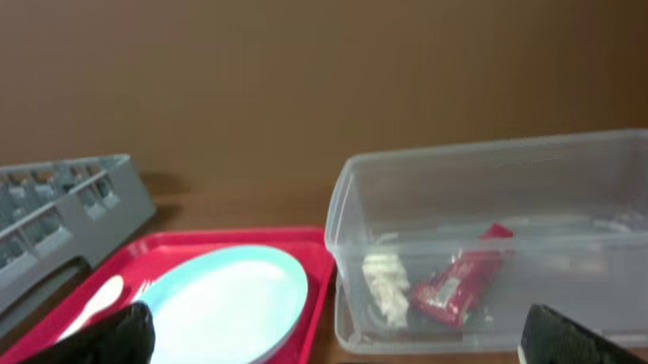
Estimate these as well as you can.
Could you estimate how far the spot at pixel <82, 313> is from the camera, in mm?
Around 419 mm.
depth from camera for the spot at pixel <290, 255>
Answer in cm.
Around 46.2 cm.
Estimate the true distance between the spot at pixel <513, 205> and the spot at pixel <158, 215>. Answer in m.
Around 0.526 m.
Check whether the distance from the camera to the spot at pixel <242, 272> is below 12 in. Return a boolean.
False
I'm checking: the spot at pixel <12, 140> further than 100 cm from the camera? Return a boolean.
False
